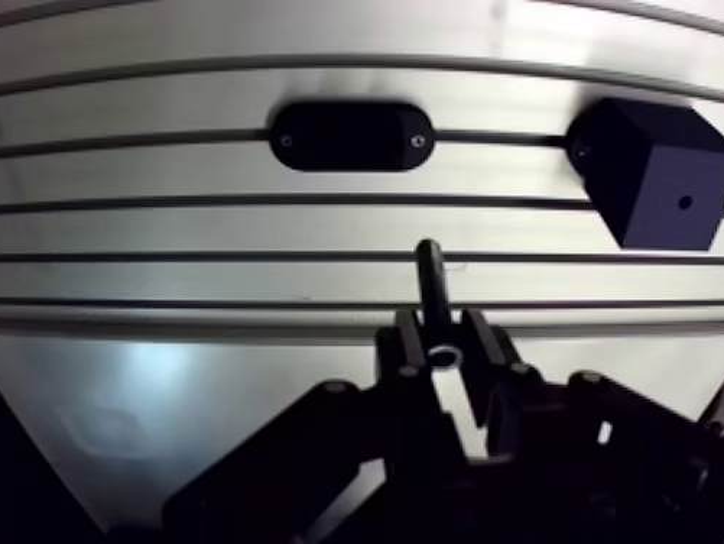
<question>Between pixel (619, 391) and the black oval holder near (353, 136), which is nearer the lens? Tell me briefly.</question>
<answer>pixel (619, 391)</answer>
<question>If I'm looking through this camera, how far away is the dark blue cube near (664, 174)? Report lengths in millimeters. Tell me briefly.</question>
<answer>The dark blue cube near (664, 174) sits about 288 mm away.</answer>
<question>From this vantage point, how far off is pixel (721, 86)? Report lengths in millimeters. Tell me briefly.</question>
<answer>Looks like 318 mm.</answer>
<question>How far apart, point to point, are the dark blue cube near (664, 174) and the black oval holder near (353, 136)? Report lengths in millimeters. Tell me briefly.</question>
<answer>Looks like 189 mm.</answer>
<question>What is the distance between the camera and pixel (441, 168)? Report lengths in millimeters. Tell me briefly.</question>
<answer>Depth: 366 mm.</answer>
